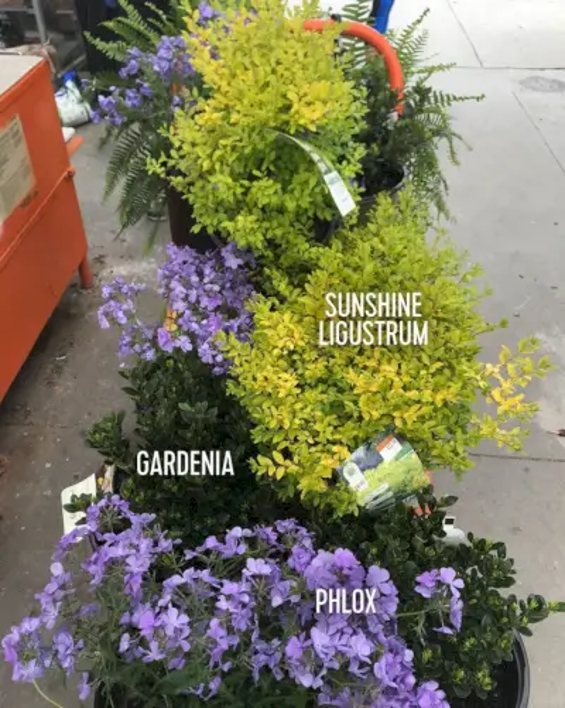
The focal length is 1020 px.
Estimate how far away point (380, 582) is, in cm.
145.2
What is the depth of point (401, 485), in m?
1.621
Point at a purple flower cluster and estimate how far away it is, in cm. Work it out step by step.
Location: (189, 305)
Endpoints: (103, 328), (250, 284)
Apparent span = sqrt((250 - 103)**2 + (328 - 284)**2) = 153 px
Actual span ~ 27.7 cm
Distance from the camera = focal length * actual span / apparent span = 1020 * 27.7 / 153 = 184.7 cm
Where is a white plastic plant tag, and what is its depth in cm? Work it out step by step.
Location: (328, 177)
Endpoints: (278, 132), (352, 211)
Apparent span = sqrt((352 - 278)**2 + (211 - 132)**2) = 108 px
Actual span ~ 17.4 cm
Distance from the camera = focal length * actual span / apparent span = 1020 * 17.4 / 108 = 164.3 cm
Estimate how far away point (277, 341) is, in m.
1.620
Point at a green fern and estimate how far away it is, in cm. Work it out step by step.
Location: (415, 119)
Endpoints: (365, 0), (438, 212)
Apparent span = sqrt((438 - 365)**2 + (212 - 0)**2) = 224 px
Actual span ~ 43.8 cm
Distance from the camera = focal length * actual span / apparent span = 1020 * 43.8 / 224 = 199.4 cm
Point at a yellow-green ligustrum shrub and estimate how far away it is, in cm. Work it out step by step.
Location: (379, 379)
Endpoints: (249, 413), (503, 322)
Apparent span = sqrt((503 - 249)**2 + (413 - 322)**2) = 270 px
Actual span ~ 42.7 cm
Distance from the camera = focal length * actual span / apparent span = 1020 * 42.7 / 270 = 161.3 cm
